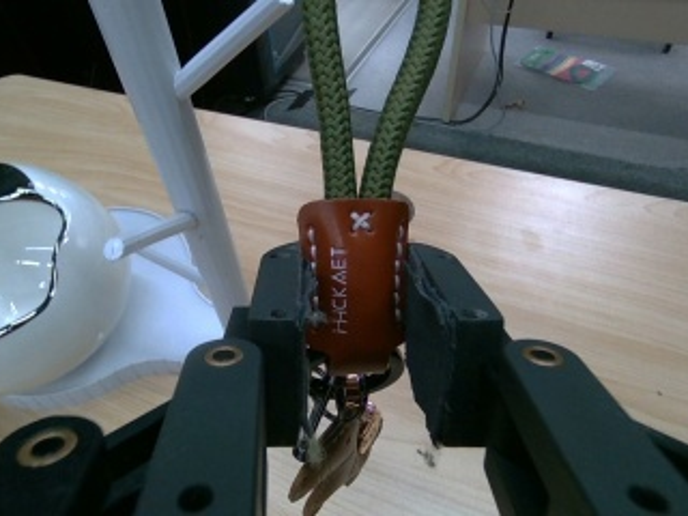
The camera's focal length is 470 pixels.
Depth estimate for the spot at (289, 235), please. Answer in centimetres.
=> roughly 36.8 centimetres
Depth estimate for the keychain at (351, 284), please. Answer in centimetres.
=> roughly 8.4 centimetres
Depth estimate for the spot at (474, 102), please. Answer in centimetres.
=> roughly 167.4 centimetres
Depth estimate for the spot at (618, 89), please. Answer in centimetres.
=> roughly 168.1 centimetres
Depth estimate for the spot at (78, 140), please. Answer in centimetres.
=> roughly 47.2 centimetres
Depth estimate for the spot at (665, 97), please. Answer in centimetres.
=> roughly 163.4 centimetres
